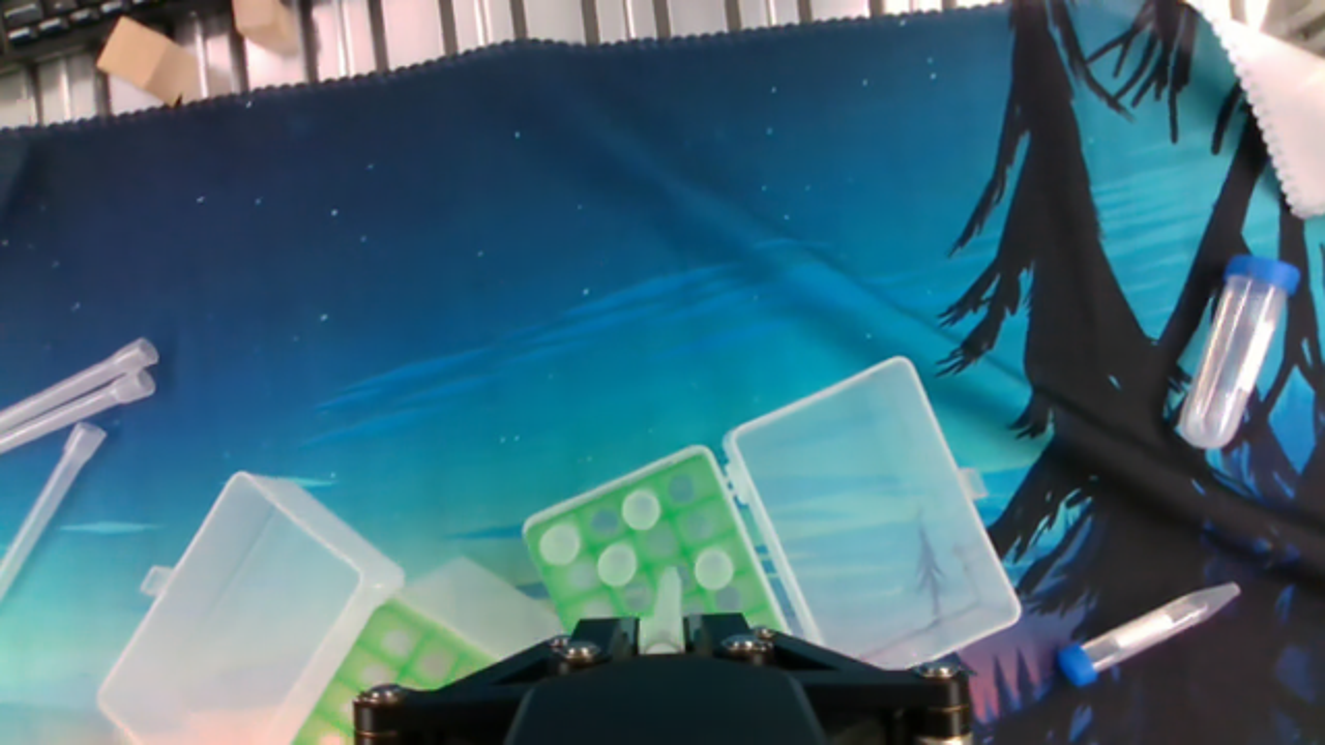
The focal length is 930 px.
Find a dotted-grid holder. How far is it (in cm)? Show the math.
Location: (655, 524)
Edges: (558, 613), (747, 533)
Apparent span = sqrt((747 - 558)**2 + (613 - 533)**2) = 205 px
Actual span ~ 8.6 cm
Depth = focal length * actual span / apparent span = 930 * 8.6 / 205 = 39.0 cm
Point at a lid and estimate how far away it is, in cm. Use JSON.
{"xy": [843, 472], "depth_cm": 52.3}
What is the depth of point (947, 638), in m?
0.52
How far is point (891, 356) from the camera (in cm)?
52.2
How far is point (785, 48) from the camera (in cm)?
52.5
